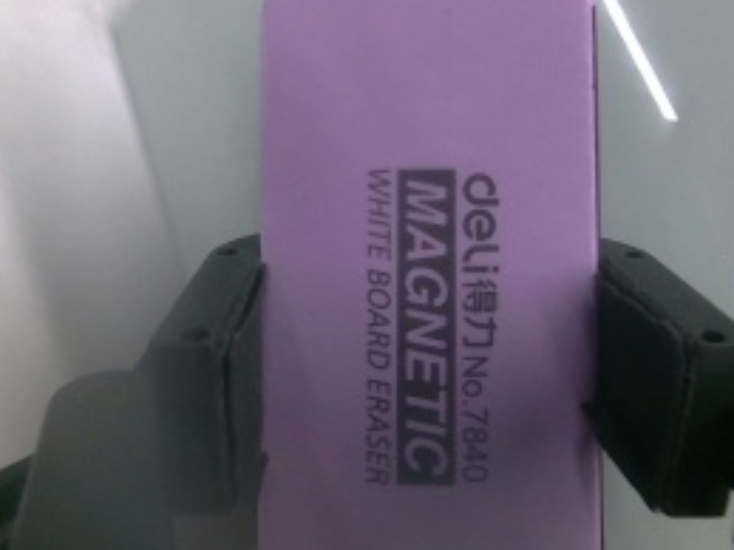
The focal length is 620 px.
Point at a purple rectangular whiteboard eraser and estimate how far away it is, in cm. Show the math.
Position in the image: (429, 208)
Endpoints: (267, 269), (593, 269)
Size in the image = 593 - 267 = 326 px
Actual size ~ 4.2 cm
Distance = focal length * actual size / size in the image = 620 * 4.2 / 326 = 8.0 cm
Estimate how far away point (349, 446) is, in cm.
7.8
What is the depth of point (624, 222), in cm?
10.9
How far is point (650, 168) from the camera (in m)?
0.108
